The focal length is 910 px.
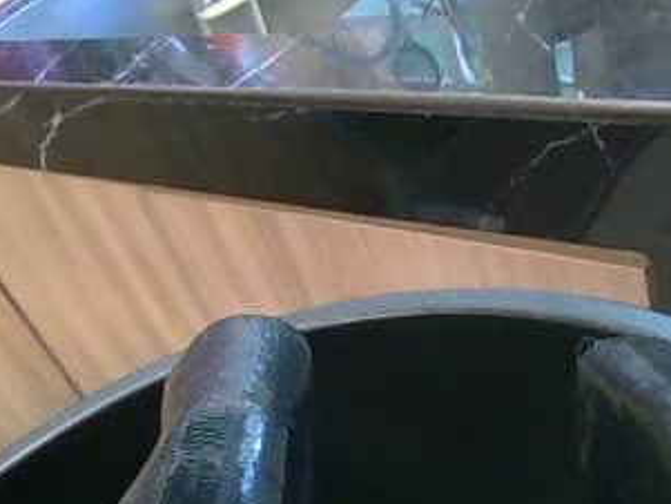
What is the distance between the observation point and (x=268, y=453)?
0.070 metres

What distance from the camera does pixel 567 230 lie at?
0.511 m

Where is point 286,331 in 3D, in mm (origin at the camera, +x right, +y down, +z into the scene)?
(-5, 8, 95)

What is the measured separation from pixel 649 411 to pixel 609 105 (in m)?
0.389

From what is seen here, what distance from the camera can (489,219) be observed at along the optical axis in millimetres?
549

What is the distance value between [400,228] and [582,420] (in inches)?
20.32

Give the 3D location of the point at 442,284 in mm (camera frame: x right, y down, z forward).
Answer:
(73, 22, 619)

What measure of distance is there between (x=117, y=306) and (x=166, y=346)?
67mm

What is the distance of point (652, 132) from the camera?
43.0cm

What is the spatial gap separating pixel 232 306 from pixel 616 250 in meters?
0.427

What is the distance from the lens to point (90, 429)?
25.9cm

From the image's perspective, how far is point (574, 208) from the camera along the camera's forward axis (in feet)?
1.629

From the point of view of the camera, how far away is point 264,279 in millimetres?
784

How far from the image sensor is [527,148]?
49.5 centimetres

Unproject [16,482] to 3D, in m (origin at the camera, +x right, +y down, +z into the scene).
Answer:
(-0.090, 0.065, 0.257)

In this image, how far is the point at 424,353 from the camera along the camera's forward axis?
0.244 m
